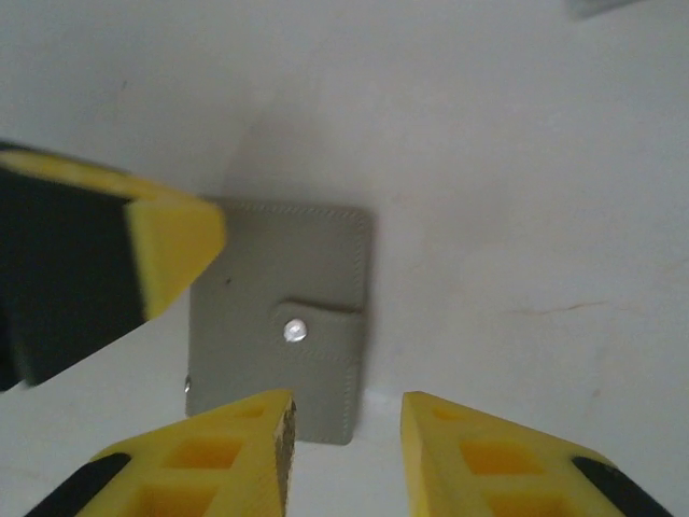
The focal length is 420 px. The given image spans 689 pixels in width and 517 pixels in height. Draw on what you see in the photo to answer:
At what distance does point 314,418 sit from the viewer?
0.637 ft

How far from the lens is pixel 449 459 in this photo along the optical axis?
64mm

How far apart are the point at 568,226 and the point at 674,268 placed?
3.8 centimetres

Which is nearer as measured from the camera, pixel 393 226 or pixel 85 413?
pixel 393 226

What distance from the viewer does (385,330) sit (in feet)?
0.60

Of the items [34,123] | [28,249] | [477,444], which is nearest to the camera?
[477,444]

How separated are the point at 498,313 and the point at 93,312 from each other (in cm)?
14.1

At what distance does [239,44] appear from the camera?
186 millimetres

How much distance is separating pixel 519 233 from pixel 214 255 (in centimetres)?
11.4

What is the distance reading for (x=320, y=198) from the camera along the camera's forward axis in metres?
0.18

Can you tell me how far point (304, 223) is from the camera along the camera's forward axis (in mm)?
184

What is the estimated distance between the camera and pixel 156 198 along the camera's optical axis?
0.12m

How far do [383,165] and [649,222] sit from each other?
99mm

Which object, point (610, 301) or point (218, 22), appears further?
point (218, 22)

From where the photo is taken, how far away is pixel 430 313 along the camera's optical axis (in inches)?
6.92

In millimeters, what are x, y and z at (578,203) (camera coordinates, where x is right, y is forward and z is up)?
(87, 155, 21)

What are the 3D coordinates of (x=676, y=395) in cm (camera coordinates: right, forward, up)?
(12.2, 15.4, -5.0)

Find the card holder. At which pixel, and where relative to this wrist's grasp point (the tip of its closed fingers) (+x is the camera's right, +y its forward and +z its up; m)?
[283, 312], offset (-0.028, 0.097, 0.009)
